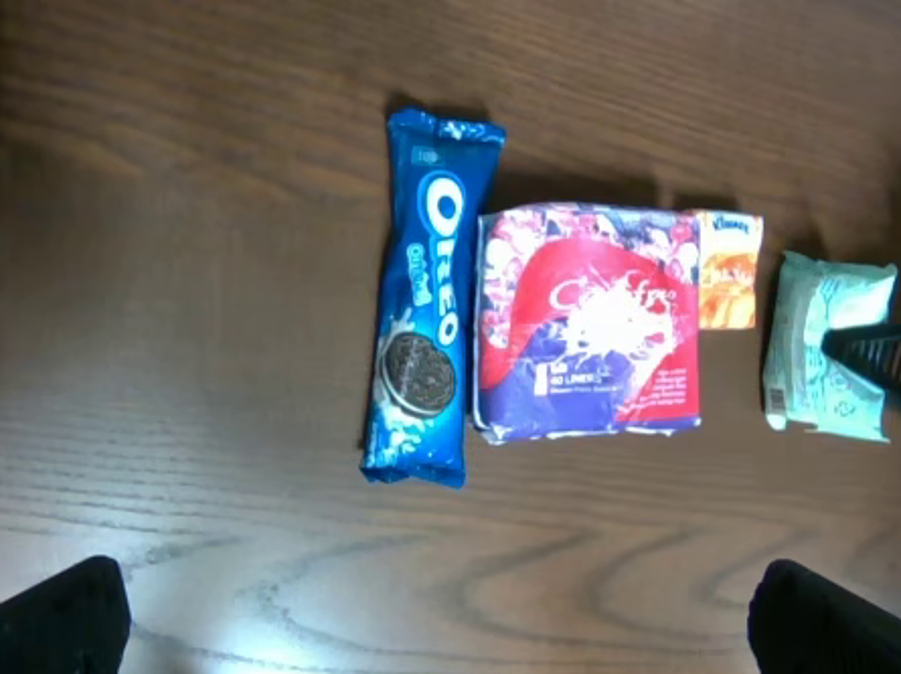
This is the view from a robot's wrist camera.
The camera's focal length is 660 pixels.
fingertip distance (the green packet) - 0.43 m.
